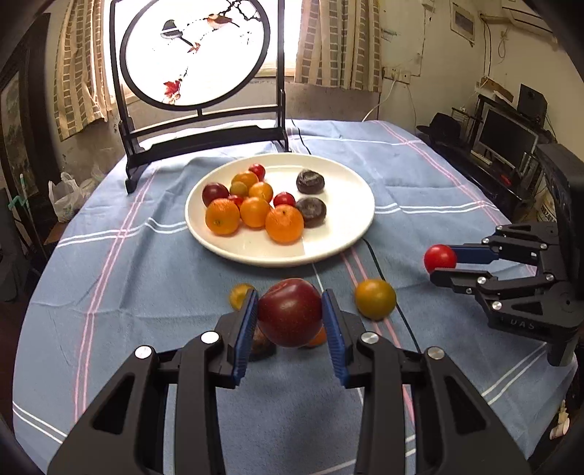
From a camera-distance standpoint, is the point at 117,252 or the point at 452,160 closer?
the point at 117,252

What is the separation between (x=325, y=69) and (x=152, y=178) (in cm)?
83.0

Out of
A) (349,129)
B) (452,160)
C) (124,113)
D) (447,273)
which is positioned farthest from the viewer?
(452,160)

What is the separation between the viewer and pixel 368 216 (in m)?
0.259

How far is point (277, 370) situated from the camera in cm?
16.4

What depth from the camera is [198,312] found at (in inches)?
7.89

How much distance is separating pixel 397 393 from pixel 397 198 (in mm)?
362

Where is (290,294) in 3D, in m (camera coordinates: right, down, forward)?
(0.001, 0.029, 0.117)

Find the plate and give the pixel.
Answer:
(279, 258)

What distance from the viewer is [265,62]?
2.791ft

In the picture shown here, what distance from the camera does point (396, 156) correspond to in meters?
0.481

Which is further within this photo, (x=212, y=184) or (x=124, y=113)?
(x=124, y=113)

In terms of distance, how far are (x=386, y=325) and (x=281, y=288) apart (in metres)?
0.136

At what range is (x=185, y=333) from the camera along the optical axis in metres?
0.183

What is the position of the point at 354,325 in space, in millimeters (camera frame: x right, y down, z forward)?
(28, 36, 88)

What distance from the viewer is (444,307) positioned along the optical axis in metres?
0.199

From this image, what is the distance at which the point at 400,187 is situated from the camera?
15.07 inches

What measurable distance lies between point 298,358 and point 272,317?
8.8 cm
